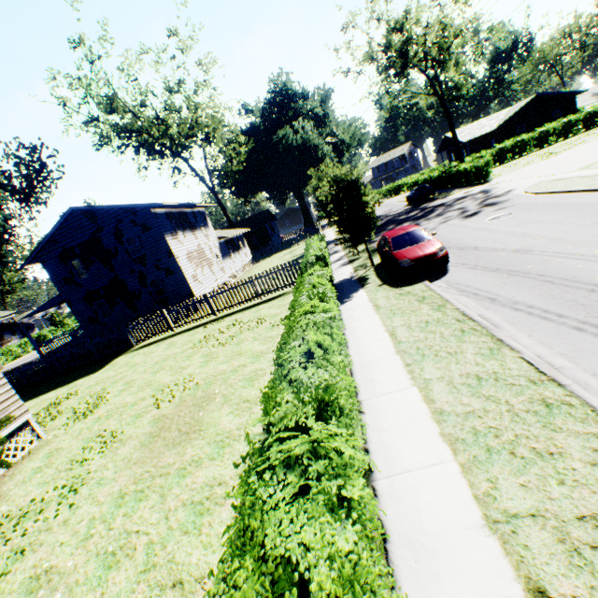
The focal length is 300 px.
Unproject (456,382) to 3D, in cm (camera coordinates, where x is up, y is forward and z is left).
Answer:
(-151, 541, -285)

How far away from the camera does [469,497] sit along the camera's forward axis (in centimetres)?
358

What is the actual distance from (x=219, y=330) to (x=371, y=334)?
946cm

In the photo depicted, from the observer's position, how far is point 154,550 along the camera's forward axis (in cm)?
469

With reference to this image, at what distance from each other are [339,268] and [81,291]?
66.7ft

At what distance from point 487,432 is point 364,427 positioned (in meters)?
1.74

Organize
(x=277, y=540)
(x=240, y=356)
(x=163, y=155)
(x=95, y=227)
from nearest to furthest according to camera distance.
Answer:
(x=277, y=540) < (x=240, y=356) < (x=95, y=227) < (x=163, y=155)

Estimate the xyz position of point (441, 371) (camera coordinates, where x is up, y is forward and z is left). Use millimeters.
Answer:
(-1416, 5848, -2787)

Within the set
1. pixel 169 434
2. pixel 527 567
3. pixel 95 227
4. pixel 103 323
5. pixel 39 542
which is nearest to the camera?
pixel 527 567

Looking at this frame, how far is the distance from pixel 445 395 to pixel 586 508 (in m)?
2.25

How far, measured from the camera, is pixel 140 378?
1310cm

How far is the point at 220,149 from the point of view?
46031 millimetres

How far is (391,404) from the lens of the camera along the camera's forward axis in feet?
18.2

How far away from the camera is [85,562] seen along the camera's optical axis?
16.3 ft

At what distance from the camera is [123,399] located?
11.5 m

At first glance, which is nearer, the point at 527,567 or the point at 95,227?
the point at 527,567

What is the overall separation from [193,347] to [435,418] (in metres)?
12.2

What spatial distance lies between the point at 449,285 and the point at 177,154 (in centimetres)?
3933

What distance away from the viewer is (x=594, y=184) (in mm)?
13695

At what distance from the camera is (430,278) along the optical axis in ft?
36.0

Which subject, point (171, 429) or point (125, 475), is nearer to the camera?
point (125, 475)

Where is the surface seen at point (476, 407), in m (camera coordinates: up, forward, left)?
(-1.72, 4.73, -2.80)
